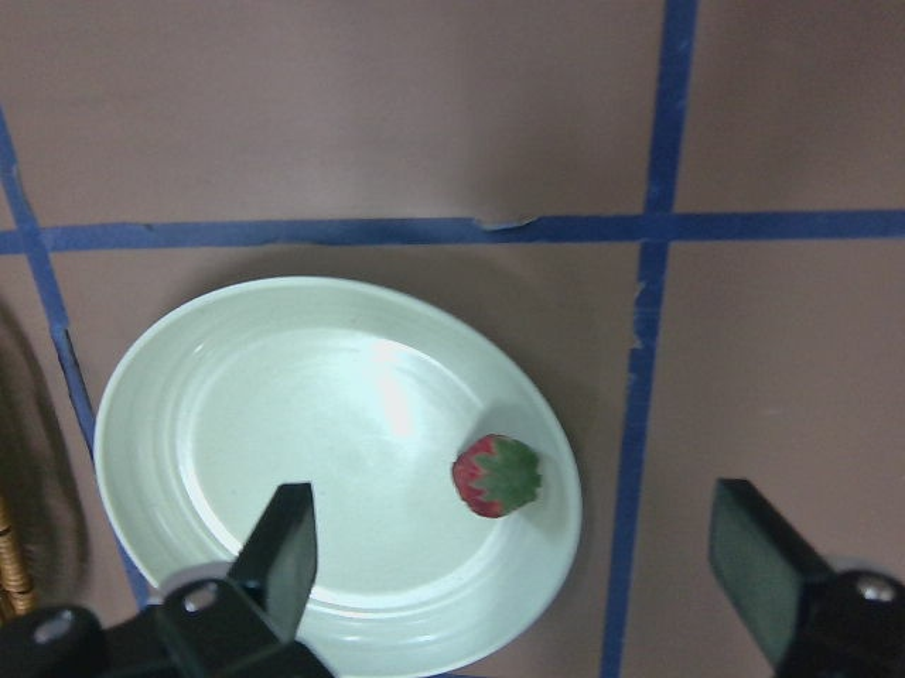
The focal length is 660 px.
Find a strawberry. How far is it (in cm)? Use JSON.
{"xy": [495, 473], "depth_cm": 25.3}
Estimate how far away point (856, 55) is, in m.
0.199
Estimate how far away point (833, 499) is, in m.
0.266
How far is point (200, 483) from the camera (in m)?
0.290
